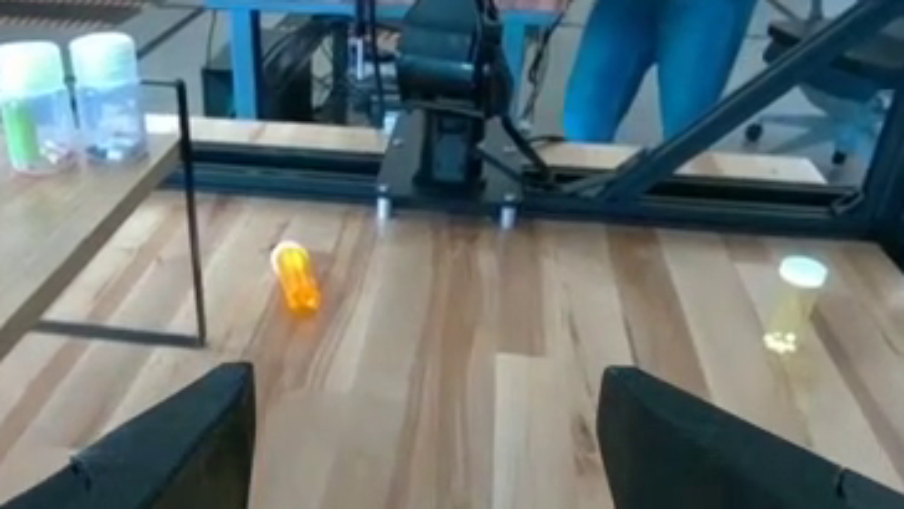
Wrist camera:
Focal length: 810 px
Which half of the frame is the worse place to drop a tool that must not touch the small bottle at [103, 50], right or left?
left
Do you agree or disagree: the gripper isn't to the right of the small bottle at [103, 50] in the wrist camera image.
disagree
